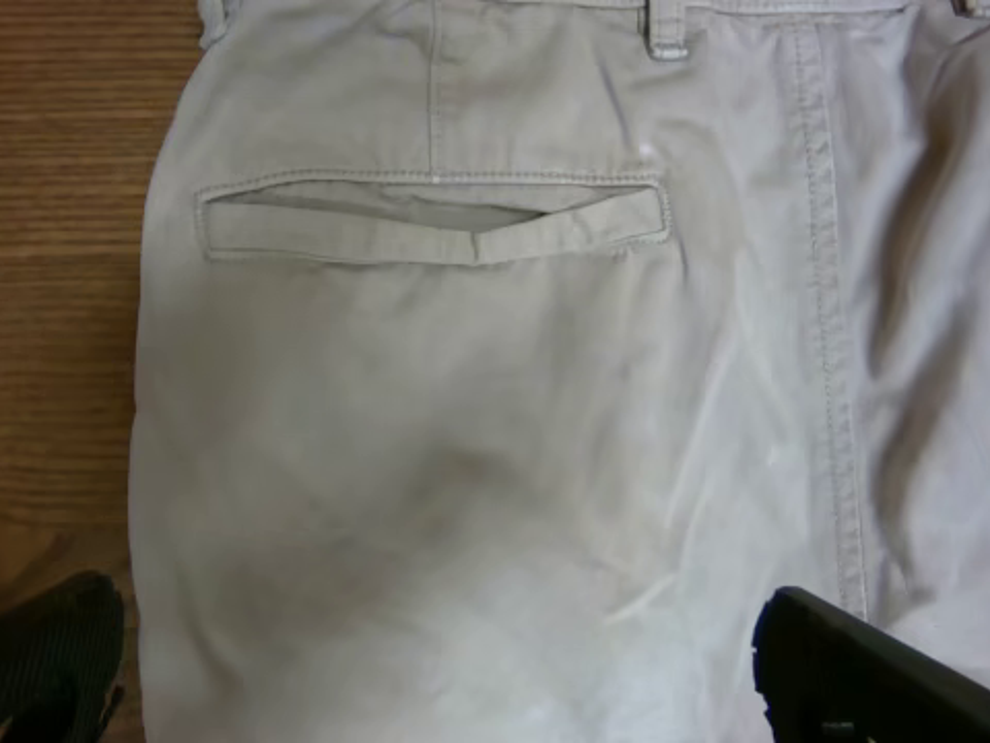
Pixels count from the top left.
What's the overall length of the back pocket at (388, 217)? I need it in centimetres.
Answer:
roughly 15.9 centimetres
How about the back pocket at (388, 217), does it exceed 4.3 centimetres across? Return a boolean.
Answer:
false
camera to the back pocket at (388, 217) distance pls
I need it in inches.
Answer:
roughly 8.8 inches
